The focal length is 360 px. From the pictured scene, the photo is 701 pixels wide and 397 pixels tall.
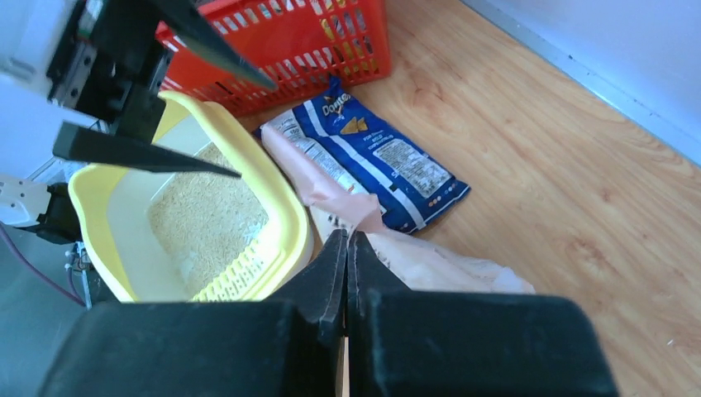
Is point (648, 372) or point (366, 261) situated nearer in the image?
point (366, 261)

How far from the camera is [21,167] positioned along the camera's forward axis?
808 millimetres

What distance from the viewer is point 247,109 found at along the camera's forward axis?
0.63 m

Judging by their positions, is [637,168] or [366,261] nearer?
[366,261]

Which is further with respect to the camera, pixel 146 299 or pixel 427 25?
pixel 427 25

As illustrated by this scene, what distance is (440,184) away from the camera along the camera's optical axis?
1.483 feet

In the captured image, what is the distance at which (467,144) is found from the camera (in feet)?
1.62

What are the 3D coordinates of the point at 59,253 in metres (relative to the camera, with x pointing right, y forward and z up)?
(-0.577, 0.703, -0.114)

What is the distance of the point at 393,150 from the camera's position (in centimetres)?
48.5

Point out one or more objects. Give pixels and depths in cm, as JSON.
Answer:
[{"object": "litter", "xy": [207, 218], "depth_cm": 60.1}]

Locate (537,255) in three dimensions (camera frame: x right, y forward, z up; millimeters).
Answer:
(225, 416, -70)

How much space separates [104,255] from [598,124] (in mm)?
691

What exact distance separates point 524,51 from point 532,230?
0.877 feet

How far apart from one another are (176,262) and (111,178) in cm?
17.2

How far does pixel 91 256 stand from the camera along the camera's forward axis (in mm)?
496

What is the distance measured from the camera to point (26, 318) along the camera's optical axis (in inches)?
26.32

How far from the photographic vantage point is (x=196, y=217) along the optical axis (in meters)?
0.61

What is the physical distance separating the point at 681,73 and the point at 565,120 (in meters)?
0.11
